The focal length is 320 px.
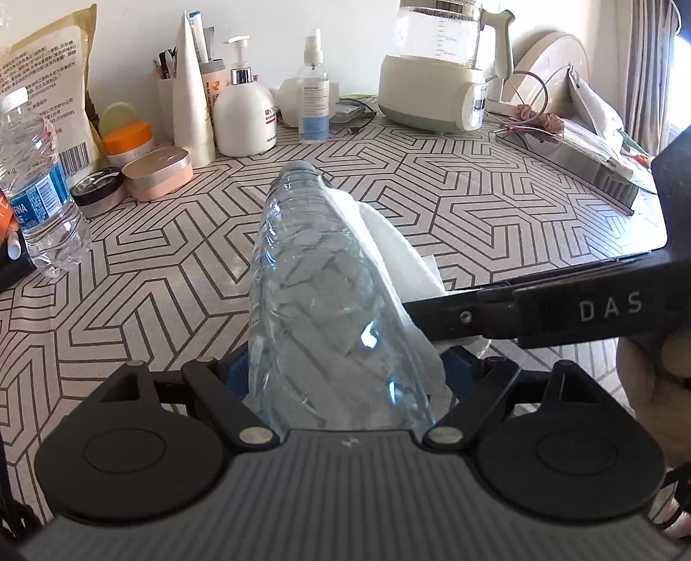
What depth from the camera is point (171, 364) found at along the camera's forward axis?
0.145 meters

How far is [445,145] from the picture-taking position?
0.389m

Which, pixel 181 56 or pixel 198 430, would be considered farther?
pixel 181 56

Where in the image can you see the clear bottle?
[320, 302]

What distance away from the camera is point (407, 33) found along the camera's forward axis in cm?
36.2

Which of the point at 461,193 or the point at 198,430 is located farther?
the point at 461,193

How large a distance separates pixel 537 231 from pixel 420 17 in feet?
1.087

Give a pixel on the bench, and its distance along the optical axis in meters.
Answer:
(475, 207), 0.270 meters

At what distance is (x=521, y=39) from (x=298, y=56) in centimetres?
93.5

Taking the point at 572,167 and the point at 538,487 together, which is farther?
the point at 572,167

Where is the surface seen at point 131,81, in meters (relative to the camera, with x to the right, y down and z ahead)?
(-0.319, -0.285, 0.323)

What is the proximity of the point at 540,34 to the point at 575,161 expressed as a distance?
98.8 cm

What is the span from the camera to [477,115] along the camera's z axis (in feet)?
1.295

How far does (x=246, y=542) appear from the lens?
0.035 m

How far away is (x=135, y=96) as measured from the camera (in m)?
0.341

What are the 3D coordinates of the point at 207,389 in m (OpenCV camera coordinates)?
(-0.039, 0.032, 0.080)

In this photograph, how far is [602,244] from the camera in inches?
9.51

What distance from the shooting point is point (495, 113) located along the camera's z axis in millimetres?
555

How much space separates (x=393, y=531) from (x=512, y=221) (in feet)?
0.896
